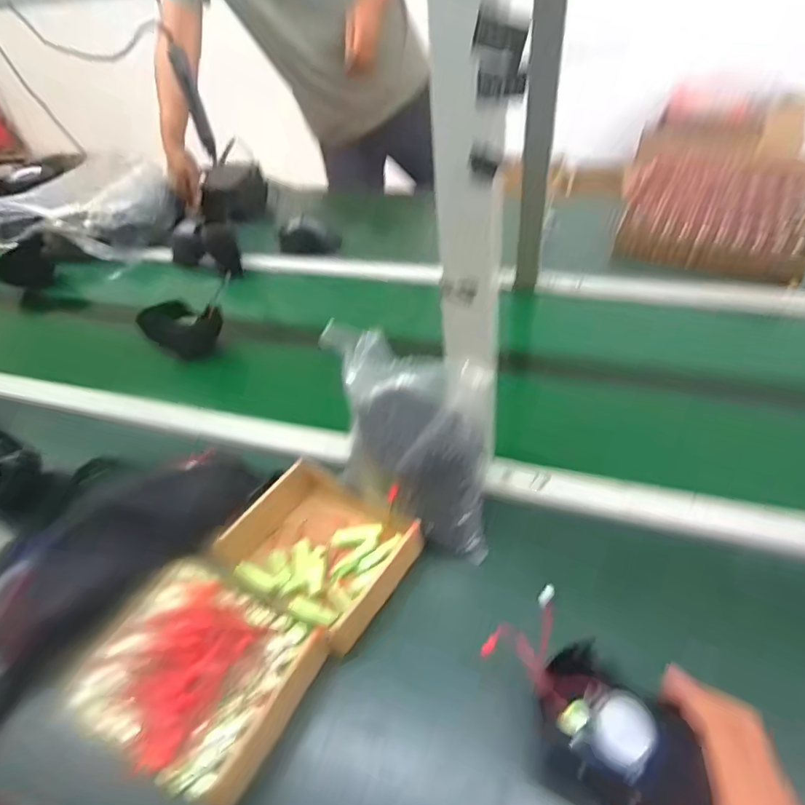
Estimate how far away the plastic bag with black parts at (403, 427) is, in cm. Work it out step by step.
Edges: (330, 322), (480, 559)
True span ≈ 27.1 cm
Span in pixels = √((480 - 330)² + (559 - 322)²) = 280 px
Focal length ≈ 480 px
Distance = focal length · true span / span in pixels = 480 · 27.1 / 280 = 46.5 cm
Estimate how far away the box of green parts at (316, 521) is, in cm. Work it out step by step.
Edges: (258, 497), (387, 602)
True span ≈ 16.8 cm
Span in pixels = √((387 - 258)² + (602 - 497)²) = 166 px
Distance = focal length · true span / span in pixels = 480 · 16.8 / 166 = 48.6 cm
